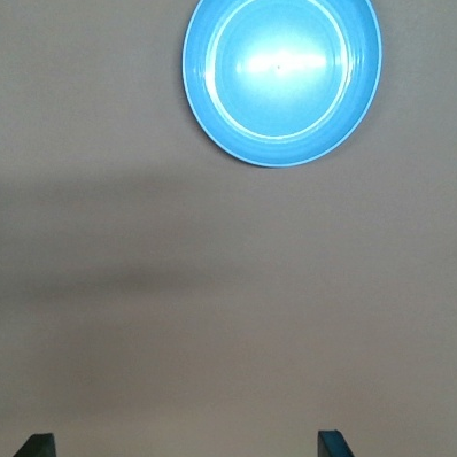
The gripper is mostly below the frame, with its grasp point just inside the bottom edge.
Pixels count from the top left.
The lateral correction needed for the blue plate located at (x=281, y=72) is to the right.
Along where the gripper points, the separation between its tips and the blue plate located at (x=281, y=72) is 32.2 cm.
